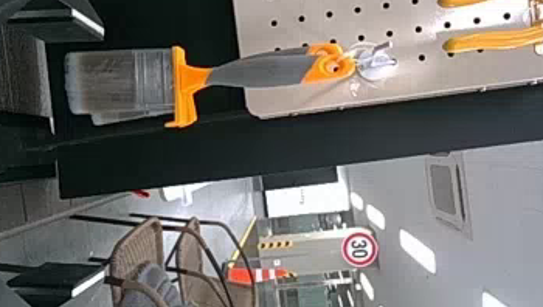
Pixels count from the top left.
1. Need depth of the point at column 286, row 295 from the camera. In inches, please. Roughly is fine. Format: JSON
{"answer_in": 200}
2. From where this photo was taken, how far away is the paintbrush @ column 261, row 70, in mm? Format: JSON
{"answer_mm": 265}
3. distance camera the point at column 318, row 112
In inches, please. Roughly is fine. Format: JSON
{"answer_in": 15}
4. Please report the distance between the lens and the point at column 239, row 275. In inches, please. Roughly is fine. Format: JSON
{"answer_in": 152}
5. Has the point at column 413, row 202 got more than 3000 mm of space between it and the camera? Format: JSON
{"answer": true}
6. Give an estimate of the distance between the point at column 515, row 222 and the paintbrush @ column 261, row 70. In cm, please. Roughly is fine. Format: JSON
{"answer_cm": 283}
